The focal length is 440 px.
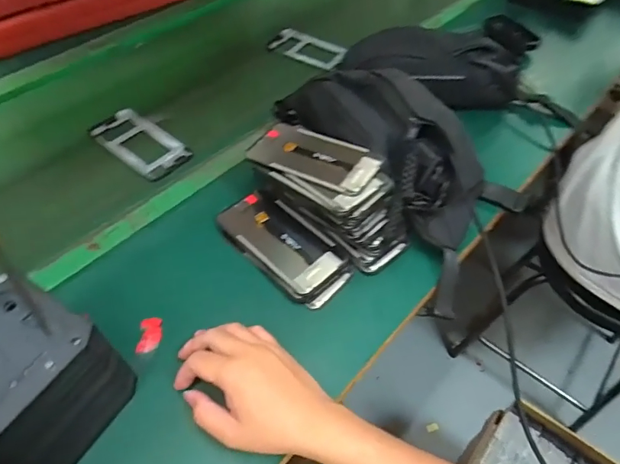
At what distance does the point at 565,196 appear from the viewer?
80.5 cm

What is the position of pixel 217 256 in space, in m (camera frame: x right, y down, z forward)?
(-0.114, 0.031, 0.546)

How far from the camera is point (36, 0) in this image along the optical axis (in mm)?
784

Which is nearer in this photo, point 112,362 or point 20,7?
point 112,362

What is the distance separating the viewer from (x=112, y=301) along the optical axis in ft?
1.543

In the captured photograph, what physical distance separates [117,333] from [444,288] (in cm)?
35.8

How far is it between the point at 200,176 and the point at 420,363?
0.930 metres

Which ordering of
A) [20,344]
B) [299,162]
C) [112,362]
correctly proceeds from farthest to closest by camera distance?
[299,162], [112,362], [20,344]

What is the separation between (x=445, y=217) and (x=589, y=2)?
66.0 cm

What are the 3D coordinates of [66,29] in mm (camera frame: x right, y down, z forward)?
(-464, -385, 836)

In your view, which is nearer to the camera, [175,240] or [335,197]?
[335,197]

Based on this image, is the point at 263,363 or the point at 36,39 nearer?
the point at 263,363

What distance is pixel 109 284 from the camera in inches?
18.94

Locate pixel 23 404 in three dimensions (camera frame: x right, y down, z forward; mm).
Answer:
(-198, 119, 304)

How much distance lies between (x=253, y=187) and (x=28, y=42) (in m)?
0.566

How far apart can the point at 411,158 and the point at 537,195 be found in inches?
18.70

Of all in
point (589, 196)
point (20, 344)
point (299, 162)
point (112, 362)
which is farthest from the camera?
point (589, 196)

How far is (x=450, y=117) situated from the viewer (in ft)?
1.689

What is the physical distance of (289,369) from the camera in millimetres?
393

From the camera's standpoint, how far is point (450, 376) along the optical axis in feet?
4.147

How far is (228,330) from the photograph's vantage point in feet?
1.390

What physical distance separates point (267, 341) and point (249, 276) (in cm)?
13.6

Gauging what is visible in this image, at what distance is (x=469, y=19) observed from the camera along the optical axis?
879mm
